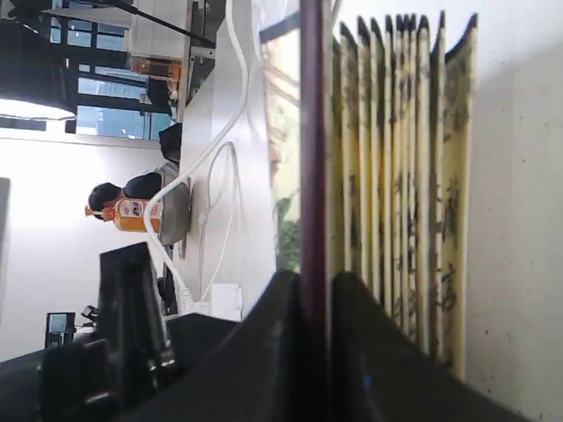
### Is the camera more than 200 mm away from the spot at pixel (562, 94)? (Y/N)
N

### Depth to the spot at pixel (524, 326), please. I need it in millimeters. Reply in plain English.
The z-distance from the camera to the spot at pixel (524, 326) is 132 mm.

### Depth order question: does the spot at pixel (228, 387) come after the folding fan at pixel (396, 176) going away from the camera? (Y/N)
N

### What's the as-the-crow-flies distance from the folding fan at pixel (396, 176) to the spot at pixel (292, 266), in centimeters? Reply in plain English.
As the crow flies, the folding fan at pixel (396, 176) to the spot at pixel (292, 266) is 3.9 cm.

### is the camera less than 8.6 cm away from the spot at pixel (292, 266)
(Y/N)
N

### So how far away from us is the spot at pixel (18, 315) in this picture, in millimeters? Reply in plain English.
Seen from the camera, the spot at pixel (18, 315) lies at a depth of 3661 mm.

